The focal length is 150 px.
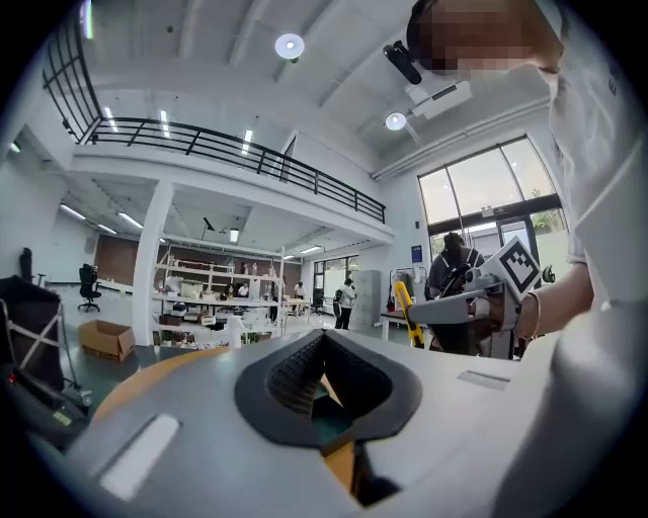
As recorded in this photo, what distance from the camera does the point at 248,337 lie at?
238.8 cm

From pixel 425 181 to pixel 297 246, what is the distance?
4.610 metres

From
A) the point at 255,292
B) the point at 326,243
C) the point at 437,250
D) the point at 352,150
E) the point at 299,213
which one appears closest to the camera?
the point at 299,213

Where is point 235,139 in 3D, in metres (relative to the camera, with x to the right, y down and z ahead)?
(-1.654, -2.204, 2.199)

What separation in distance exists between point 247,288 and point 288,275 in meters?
2.157

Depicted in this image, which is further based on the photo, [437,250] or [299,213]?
[437,250]

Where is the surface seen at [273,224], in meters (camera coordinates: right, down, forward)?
(-1.266, -0.829, 3.713)

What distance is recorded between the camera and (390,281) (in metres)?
4.094

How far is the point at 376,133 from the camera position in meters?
3.919

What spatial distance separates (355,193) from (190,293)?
416.7 cm

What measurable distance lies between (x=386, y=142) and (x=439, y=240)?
3.609 meters

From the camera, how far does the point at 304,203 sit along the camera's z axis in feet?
8.968

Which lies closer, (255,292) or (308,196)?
(308,196)

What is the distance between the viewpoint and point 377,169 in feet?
15.507

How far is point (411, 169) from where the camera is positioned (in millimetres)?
4062

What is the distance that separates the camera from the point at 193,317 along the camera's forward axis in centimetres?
184.6

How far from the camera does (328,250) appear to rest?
6.218 m
